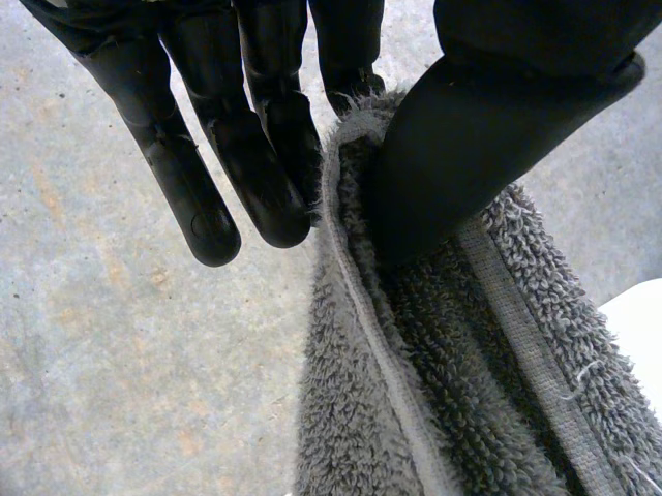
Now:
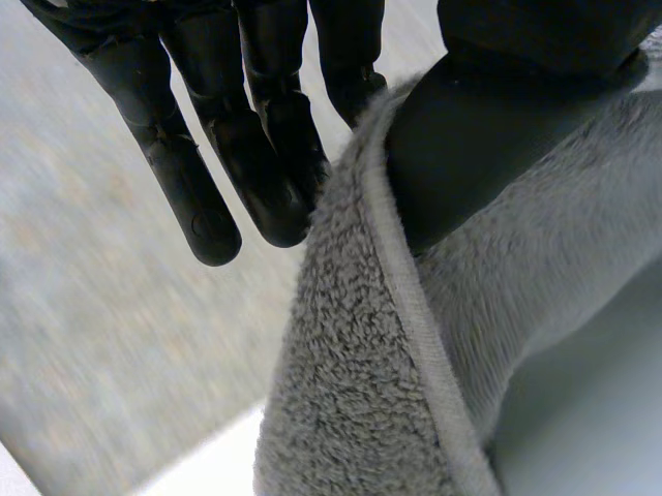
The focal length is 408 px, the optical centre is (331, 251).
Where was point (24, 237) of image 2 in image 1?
[65, 317]
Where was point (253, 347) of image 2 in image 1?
[263, 446]
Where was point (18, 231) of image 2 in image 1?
[60, 311]
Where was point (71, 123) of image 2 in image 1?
[127, 216]
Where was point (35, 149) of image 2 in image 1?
[91, 237]
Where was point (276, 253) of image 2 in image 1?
[296, 355]
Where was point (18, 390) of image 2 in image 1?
[28, 468]
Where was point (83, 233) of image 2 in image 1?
[119, 318]
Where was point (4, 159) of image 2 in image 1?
[62, 244]
